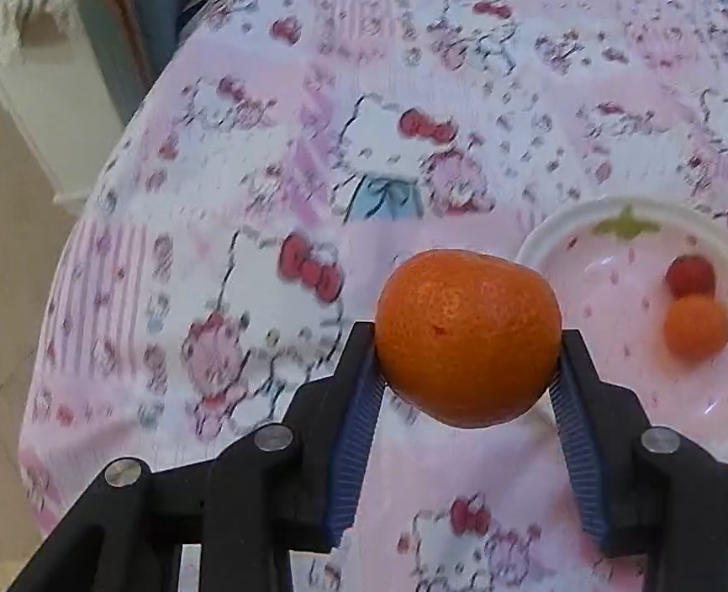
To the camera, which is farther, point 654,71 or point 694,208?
point 654,71

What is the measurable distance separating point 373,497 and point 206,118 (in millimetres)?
282

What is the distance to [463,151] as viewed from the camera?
0.361 m

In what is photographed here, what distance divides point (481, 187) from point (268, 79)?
0.639 ft

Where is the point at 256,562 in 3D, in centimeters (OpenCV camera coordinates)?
(-1.6, 3.6, 6.2)

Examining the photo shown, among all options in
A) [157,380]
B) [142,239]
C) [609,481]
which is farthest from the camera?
[142,239]

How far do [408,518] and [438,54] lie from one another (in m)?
0.382

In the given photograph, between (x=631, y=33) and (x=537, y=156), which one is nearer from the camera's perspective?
(x=537, y=156)

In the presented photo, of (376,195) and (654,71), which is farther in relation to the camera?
(654,71)

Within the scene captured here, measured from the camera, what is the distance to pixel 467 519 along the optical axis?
240 mm

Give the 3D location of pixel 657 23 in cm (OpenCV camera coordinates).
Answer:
(31.7, -29.5, 44.4)

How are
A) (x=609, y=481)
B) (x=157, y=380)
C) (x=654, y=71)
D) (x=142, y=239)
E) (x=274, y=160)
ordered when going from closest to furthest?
(x=609, y=481), (x=157, y=380), (x=142, y=239), (x=274, y=160), (x=654, y=71)

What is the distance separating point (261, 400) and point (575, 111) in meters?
0.341

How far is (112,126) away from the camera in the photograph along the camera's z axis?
73.6 cm

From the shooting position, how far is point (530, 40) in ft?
1.467

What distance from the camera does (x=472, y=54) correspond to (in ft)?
1.425

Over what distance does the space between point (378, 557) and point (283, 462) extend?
7.27 inches

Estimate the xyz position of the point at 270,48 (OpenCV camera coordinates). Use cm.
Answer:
(-8.7, -20.5, 40.2)

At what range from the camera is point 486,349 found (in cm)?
10.3

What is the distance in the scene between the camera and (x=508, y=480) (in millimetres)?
252

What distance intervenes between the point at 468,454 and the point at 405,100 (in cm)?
28.2

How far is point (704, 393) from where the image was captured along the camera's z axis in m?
0.270

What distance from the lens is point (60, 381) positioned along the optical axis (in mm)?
282
